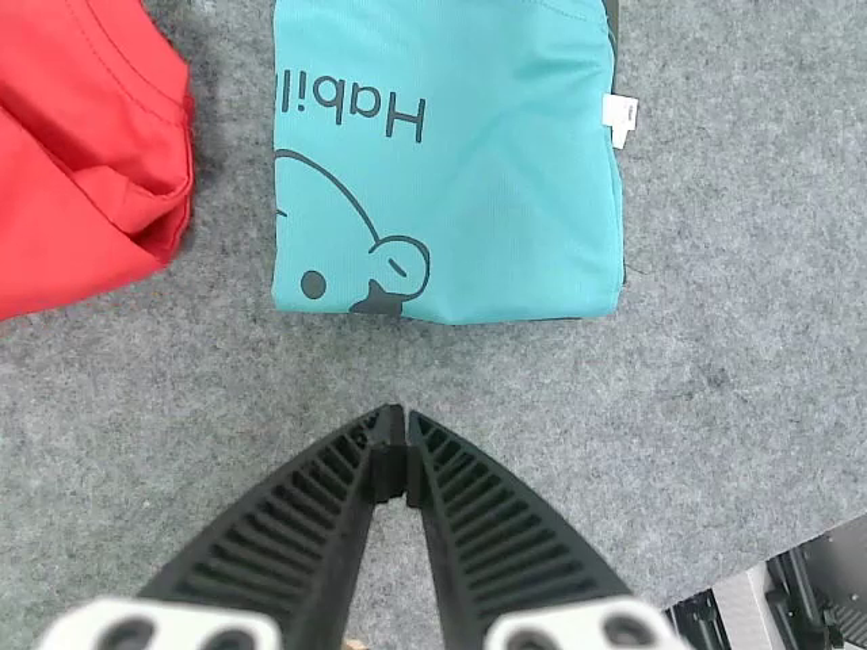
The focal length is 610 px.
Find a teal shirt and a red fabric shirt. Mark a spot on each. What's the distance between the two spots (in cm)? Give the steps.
Teal shirt: at (450, 192), depth ≈ 25.7 cm
Red fabric shirt: at (95, 98), depth ≈ 23.1 cm
Gap across the image ≈ 13.8 cm
Depth gap = 25.7 − 23.1 = 2.6 cm
Total distance = √(gap across the image² + depth gap²) = √(13.8² + 2.6²) = 14.0 cm
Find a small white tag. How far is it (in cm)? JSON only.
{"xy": [618, 109], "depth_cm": 26.2}
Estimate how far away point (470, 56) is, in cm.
26.7
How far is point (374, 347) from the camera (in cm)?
28.1
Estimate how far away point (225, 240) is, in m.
0.268
